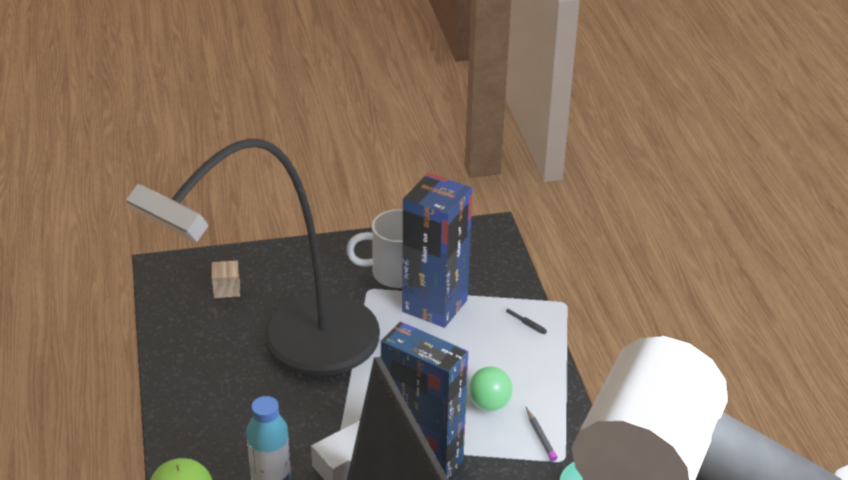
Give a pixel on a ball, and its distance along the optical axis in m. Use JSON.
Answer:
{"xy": [490, 388], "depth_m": 1.700}

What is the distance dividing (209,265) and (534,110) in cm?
177.8

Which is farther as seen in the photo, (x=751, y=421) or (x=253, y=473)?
(x=751, y=421)

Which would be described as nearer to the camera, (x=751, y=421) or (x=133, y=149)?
(x=751, y=421)

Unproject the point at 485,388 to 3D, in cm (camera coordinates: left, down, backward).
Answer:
(-7.6, 18.5, -170.1)

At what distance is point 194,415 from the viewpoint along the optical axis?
172.5 cm

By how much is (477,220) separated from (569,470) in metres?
0.53

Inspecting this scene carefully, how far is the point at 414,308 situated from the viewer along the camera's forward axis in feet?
6.12

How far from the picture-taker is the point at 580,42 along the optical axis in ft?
13.63

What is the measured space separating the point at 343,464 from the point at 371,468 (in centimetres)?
7.6

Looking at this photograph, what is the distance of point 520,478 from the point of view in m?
1.65

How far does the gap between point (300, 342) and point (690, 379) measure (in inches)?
28.45

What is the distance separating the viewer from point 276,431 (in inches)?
61.75

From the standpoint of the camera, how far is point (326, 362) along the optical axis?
1777 mm

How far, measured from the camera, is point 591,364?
304.5 centimetres

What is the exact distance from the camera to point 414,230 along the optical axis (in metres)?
1.78

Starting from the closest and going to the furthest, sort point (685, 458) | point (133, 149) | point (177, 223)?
point (685, 458), point (177, 223), point (133, 149)

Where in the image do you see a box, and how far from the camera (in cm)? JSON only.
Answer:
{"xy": [431, 387], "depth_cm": 156.2}

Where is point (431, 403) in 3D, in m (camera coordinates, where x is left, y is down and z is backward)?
(-0.009, 0.188, -1.578)
